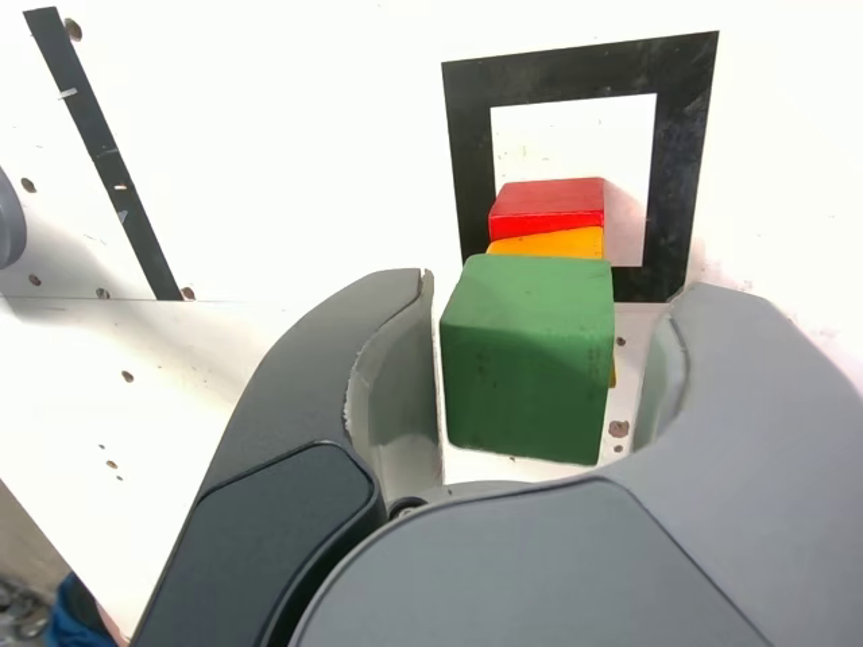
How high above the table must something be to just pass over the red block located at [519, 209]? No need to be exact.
4 cm
